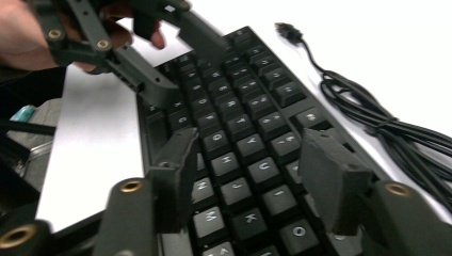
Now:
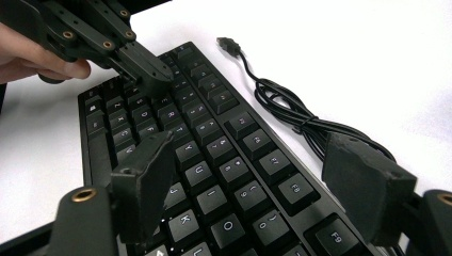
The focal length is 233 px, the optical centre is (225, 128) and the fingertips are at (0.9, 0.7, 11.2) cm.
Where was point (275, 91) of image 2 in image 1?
[345, 85]
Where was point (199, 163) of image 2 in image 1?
[265, 159]
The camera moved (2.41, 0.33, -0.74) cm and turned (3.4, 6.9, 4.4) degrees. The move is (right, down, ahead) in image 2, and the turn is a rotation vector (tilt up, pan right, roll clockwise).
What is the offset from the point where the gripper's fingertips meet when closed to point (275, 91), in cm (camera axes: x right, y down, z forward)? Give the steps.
In image 1: (345, 85)
Lens distortion: small
Corrected for the turn = (345, 85) rotated by (-3.4, -6.9, -4.4) degrees = (308, 94)
Shift in x = 308 - 275 = 33 px
Pixels from centre = 308 - 225 = 83 px
Depth = (focal length * move right - pixels from centre * move ahead) / shift = (233 * 2.41 - 83 * (-0.74)) / 33 = (561.53 - (-61.42)) / 33 = 622.95 / 33 = 18.9 cm
Right of the camera = (x - centre x) * depth / focal length = (275 - 225) * 18.9 / 233 = 4.1 cm
Down from the camera = (y - centre y) * depth / focal length = (91 - 128) * 18.9 / 233 = -3.0 cm
Offset = (right, down, depth) - fingertips = (4.1, -3.0, 18.9) - (0.9, 0.7, 11.2) = (3.2, -3.7, 7.7) cm
If I closed now, would that point be between the fingertips? no
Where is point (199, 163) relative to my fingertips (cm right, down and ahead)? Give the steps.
In image 1: (265, 159)
Lens distortion: small
Corrected for the turn = (265, 159) rotated by (-3.4, -6.9, -4.4) degrees = (240, 171)
Shift in x = 240 - 199 = 41 px
Pixels from centre = 240 - 225 = 15 px
Depth = (focal length * move right - pixels from centre * move ahead) / shift = (233 * 2.41 - 15 * (-0.74)) / 41 = (561.53 - (-11.1)) / 41 = 572.63 / 41 = 14.0 cm
Right of the camera = (x - centre x) * depth / focal length = (199 - 225) * 14.0 / 233 = -1.6 cm
Down from the camera = (y - centre y) * depth / focal length = (163 - 128) * 14.0 / 233 = 2.1 cm
Offset = (right, down, depth) - fingertips = (-1.6, 2.1, 14.0) - (0.9, 0.7, 11.2) = (-2.5, 1.4, 2.8) cm
If I closed now, would that point be between the fingertips? no
